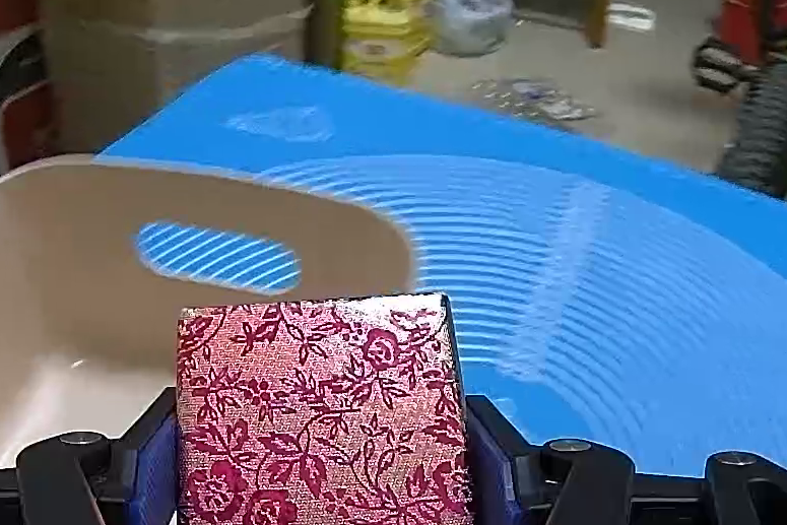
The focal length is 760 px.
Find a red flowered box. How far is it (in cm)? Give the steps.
Location: (325, 454)
Edges: (178, 469), (466, 450)
Size in pixels = √((466 - 178)² + (469 - 450)²) = 289 px
Real size ≈ 4.5 cm
Distance from the camera = focal length × real size / size in pixels = 760 × 4.5 / 289 = 11.8 cm
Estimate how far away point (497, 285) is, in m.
0.463
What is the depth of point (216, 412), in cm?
11.8
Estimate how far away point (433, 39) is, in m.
1.784
